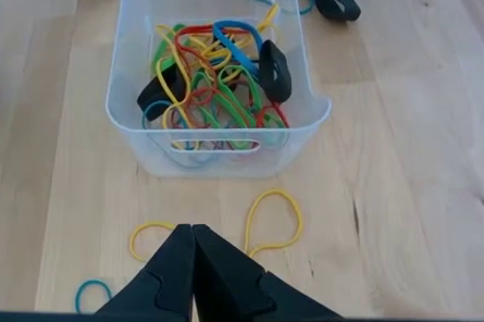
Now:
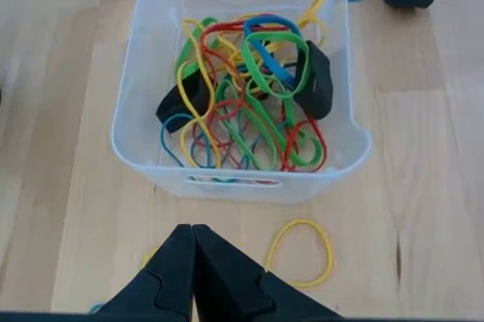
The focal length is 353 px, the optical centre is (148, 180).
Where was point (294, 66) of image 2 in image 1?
[256, 62]
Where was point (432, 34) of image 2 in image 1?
[361, 40]
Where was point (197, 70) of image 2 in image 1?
[174, 63]
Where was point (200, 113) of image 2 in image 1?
[179, 99]
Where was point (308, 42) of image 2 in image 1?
[267, 41]
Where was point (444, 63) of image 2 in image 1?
[373, 62]
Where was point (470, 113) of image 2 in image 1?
[396, 100]
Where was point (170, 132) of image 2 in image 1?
[149, 120]
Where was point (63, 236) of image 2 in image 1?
[48, 220]
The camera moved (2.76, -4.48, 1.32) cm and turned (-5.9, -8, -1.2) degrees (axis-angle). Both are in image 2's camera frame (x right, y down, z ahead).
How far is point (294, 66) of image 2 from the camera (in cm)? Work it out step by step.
Match in image 1: (256, 62)
Lens distortion: small
With the camera's turn undone = (256, 62) rotated by (5.9, 8, 1.2) degrees = (322, 15)
Disparity in y = 15 - 66 = -51 px
Pixels from centre = 15 - 180 = -165 px
Depth = (focal length · move down - pixels from centre · move ahead) / disparity = (353 · (-4.48) - (-165) · 1.32) / (-51) = (-1581.44 - (-217.8)) / (-51) = -1363.64 / (-51) = 26.7 cm
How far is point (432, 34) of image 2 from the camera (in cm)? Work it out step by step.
Match in image 1: (361, 40)
Lens distortion: small
With the camera's turn undone = (361, 40) rotated by (5.9, 8, 1.2) degrees = (453, -16)
Disparity in y = -16 - 34 = -50 px
Pixels from centre = -16 - 180 = -196 px
Depth = (focal length · move down - pixels from centre · move ahead) / disparity = (353 · (-4.48) - (-196) · 1.32) / (-50) = (-1581.44 - (-258.72)) / (-50) = -1322.72 / (-50) = 26.5 cm
